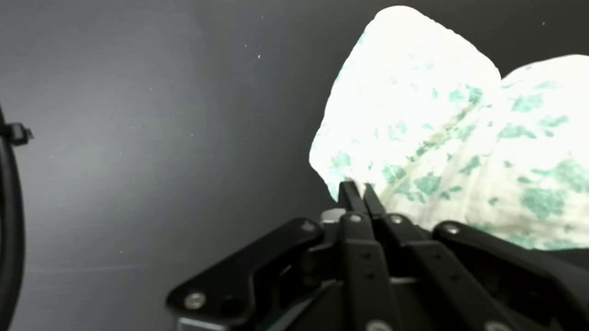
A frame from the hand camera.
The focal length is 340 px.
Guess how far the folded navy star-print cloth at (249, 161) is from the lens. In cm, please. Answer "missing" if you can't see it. missing
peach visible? Nope.
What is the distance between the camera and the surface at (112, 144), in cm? 30.0cm or so.
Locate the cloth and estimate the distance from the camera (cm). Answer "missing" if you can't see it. (436, 115), 17.4cm
